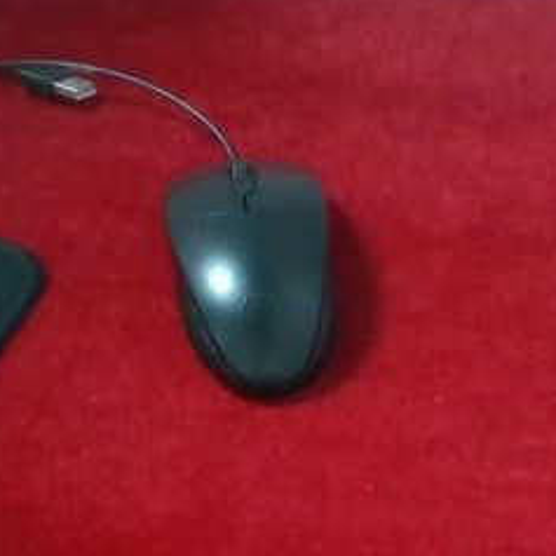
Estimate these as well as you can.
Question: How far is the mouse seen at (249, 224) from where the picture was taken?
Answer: The camera is 48.6 cm from the mouse seen at (249, 224).

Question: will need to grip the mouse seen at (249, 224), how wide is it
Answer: 5.1 cm, roughly.

